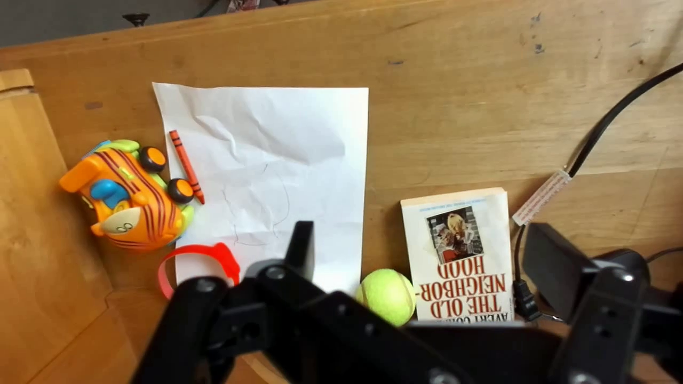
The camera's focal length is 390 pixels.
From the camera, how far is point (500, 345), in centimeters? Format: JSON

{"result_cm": 8.9}

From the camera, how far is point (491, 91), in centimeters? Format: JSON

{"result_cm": 37.2}

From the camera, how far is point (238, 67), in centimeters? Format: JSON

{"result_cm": 38.5}

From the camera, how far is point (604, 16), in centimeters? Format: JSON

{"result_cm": 34.3}

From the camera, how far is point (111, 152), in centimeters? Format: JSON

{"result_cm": 38.8}

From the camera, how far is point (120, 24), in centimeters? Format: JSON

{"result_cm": 109.4}

